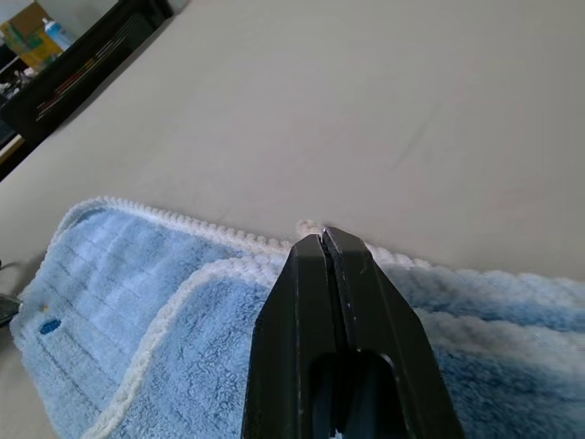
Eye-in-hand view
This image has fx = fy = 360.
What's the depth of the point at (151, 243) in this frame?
21.0 cm

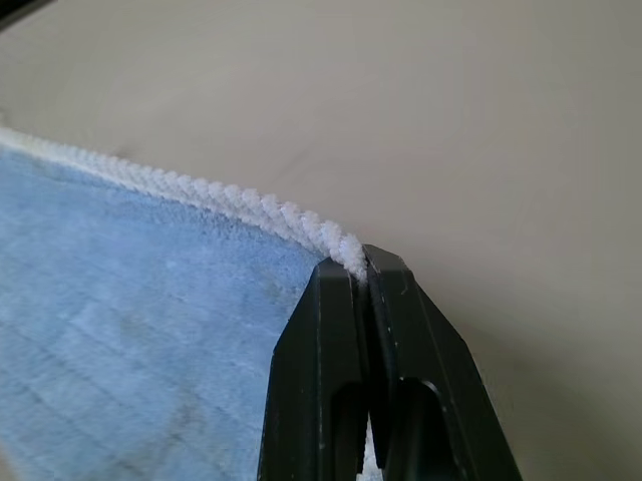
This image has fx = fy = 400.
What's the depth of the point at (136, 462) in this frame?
10.1 cm

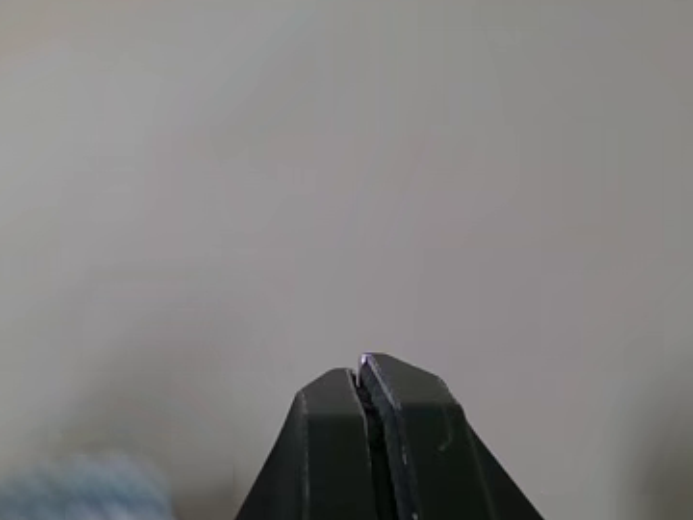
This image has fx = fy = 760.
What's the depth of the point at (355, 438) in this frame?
7.2 cm

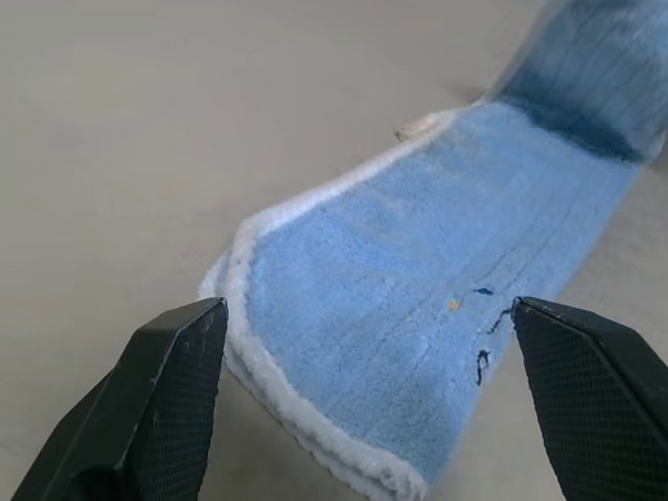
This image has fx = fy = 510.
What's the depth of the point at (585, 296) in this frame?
23.5 cm

